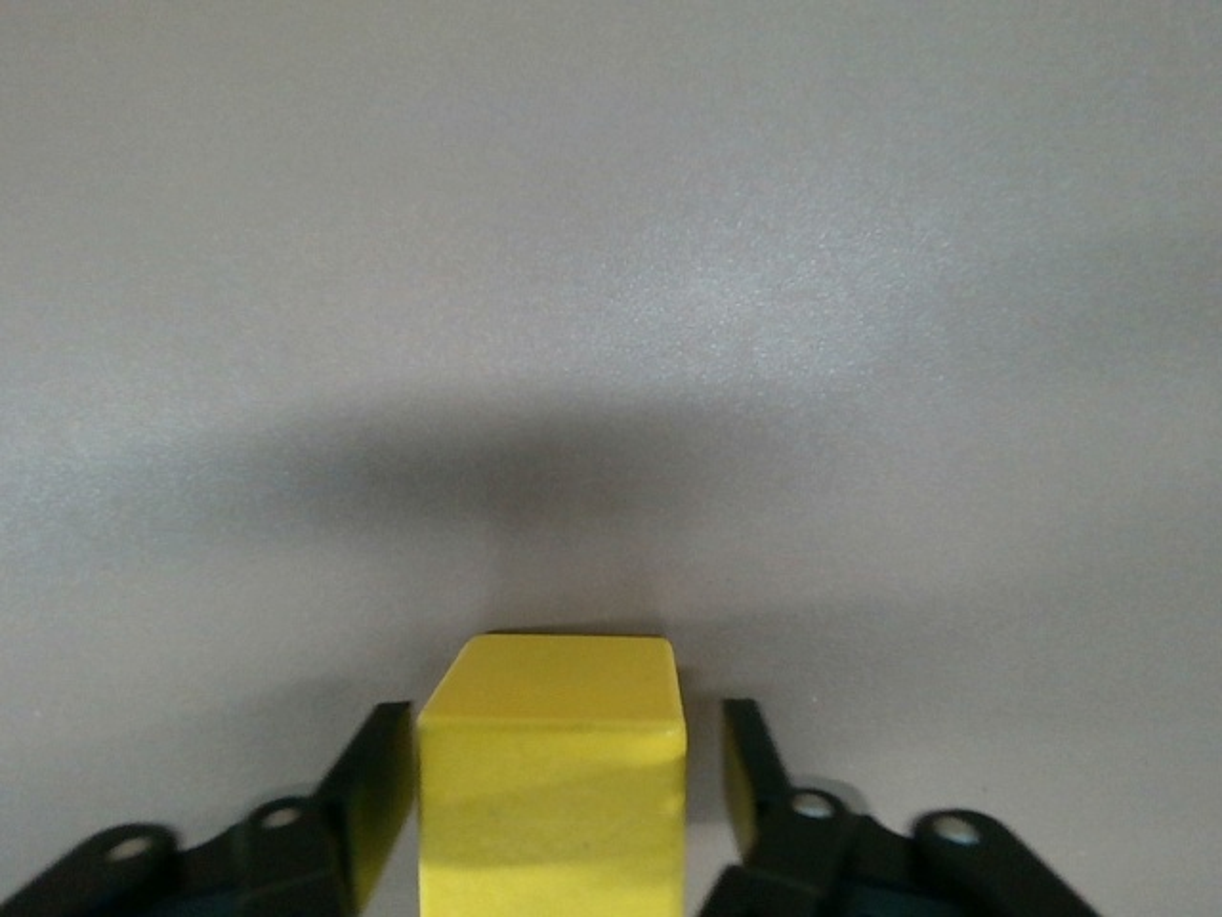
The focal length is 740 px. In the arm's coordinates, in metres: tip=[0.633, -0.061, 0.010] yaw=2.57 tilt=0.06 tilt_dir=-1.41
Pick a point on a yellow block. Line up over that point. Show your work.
Yellow block: at (550, 767)
Where the gripper would land: (566, 730)
Error right in the image ≈ 0.000 m
Error up in the image ≈ 0.007 m, ignoring height (the point only appears below the landing spot because of the viewpoint)
Image right, in the arm's axes = (cos(yaw), sin(yaw)) = (cos(2.57), sin(2.57)) = (-0.841, 0.541)
Image up, in the arm's axes = (-sin(yaw), cos(yaw)) = (-0.541, -0.841)
Move = error right × image right + error up × image up = 0.000 × (-0.841, 0.541) + 0.007 × (-0.541, -0.841) = (-0.004, -0.006) m
Target = tip + move = (0.633, -0.061) + (-0.004, -0.006) = (0.629, -0.067) m
Distance to move = √((-0.004)² + (-0.006)²) = 0.007 m
Lined up before the move (within 0.02 m)? 0.007 < 0.02, so yes
